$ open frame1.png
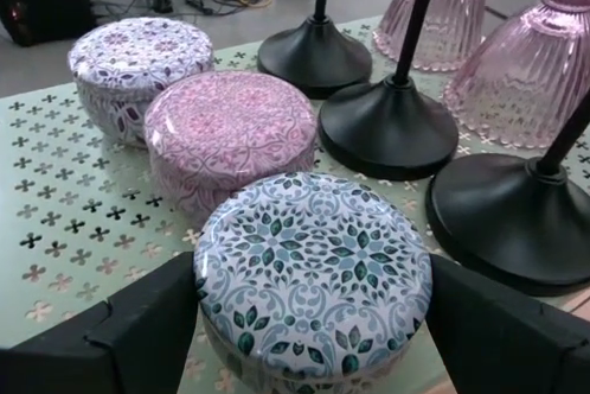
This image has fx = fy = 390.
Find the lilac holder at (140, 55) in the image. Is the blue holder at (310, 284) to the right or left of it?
right
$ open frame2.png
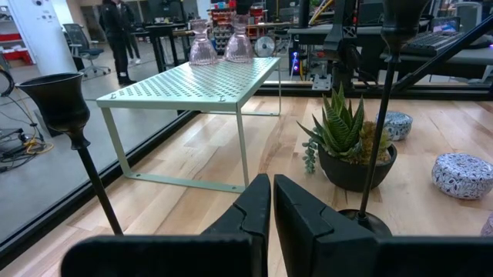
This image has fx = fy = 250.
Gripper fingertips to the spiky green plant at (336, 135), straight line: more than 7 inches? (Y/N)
Y
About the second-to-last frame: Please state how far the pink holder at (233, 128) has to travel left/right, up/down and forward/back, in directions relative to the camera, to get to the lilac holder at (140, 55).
left by 1.6 inches, up by 1.4 inches, forward by 1.0 inches
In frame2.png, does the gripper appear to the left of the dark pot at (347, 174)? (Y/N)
Y
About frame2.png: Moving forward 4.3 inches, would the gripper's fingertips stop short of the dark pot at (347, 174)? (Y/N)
Y
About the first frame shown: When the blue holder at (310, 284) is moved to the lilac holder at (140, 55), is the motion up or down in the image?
up
